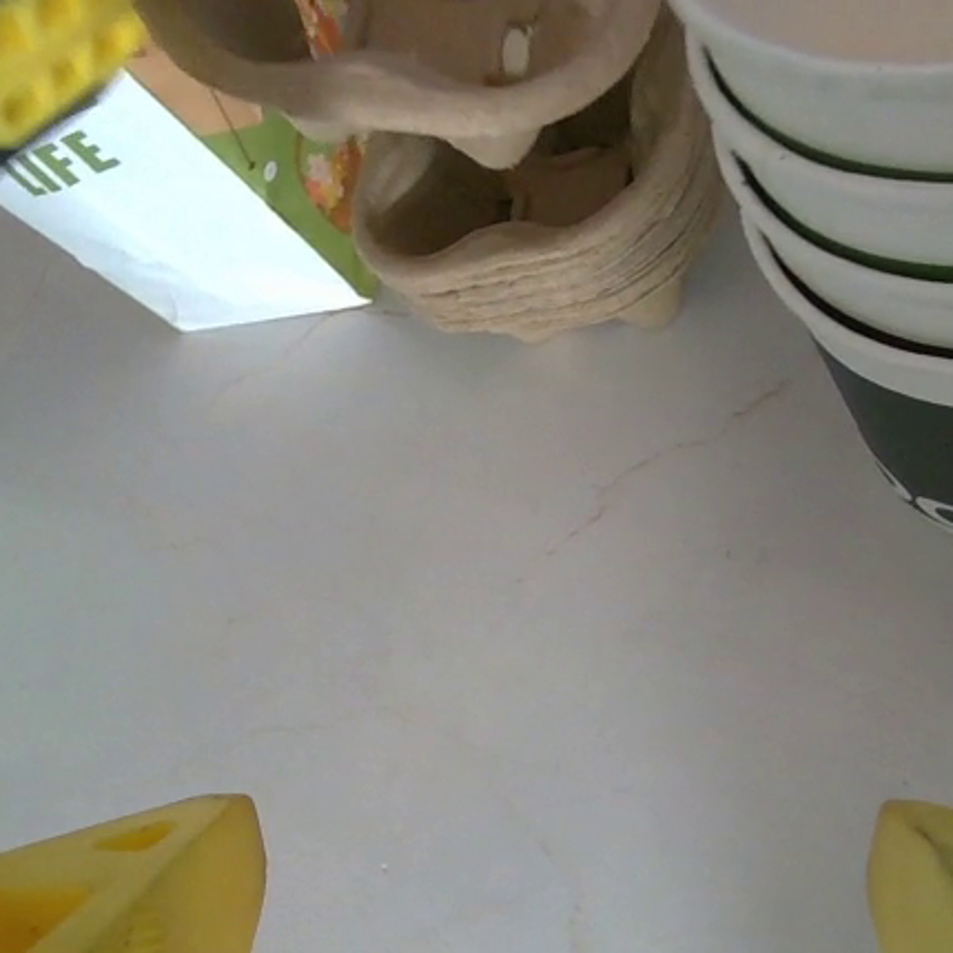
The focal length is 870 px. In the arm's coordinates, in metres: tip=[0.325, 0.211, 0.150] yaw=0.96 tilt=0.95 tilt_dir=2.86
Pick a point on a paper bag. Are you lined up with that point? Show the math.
Paper bag: at (182, 224)
Going straight down, the gripper lands at: (793, 882)
Offset right in the picture ≈ -0.175 m
Offset up in the picture ≈ 0.207 m
Picture right, in the arm's axes = (cos(yaw), sin(yaw)) = (cos(0.96), sin(0.96)) = (0.574, 0.819)
Picture up, in the arm's axes = (-sin(yaw), cos(yaw)) = (-0.819, 0.574)
Move = offset right · picture right + offset up · picture up = -0.175 · (0.574, 0.819) + 0.207 · (-0.819, 0.574) = (-0.270, -0.025) m
New position = tip + move = (0.325, 0.211) + (-0.270, -0.025) = (0.055, 0.186) m
Length of the move = √((-0.270)² + (-0.025)²) = 0.271 m
Lined up (within 0.02 m)? 0.271 ≥ 0.02, so no
